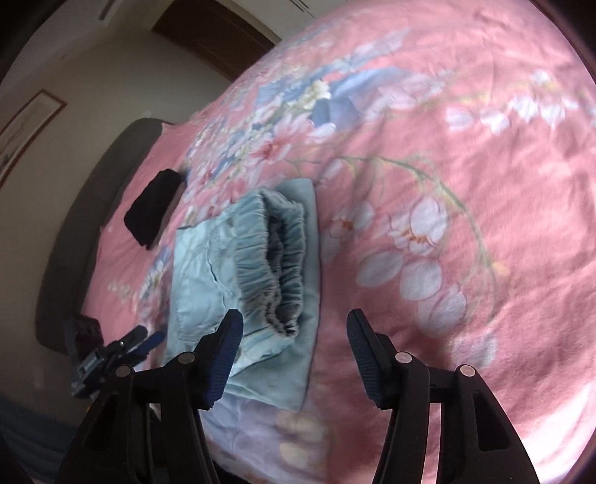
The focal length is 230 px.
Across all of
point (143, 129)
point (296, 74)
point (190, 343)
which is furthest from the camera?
point (143, 129)

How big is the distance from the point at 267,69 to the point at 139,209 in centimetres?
59.9

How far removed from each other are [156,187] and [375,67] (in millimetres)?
635

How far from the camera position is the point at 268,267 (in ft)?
0.483

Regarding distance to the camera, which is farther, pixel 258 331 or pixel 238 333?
pixel 258 331

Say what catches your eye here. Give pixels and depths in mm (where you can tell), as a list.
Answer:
- dark folded garment (154,208): 573 mm
- dark headboard (92,208)
- pants (246,271): 150 mm
- bedspread (447,186): 112 mm

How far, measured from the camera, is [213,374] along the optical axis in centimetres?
7.0

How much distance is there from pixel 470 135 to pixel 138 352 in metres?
0.462

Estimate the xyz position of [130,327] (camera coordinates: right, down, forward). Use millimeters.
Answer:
(-523, 226, 551)

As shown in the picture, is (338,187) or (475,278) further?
(338,187)

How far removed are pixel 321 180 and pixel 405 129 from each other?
0.285 feet

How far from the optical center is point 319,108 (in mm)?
250

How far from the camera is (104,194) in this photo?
96.0cm

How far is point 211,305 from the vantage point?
0.723ft

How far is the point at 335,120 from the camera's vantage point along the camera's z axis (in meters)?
0.221

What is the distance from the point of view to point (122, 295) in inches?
23.85

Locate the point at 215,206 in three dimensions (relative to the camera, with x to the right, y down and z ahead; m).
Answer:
(-0.129, -0.076, 0.342)

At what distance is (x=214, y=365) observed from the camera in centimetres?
7.3
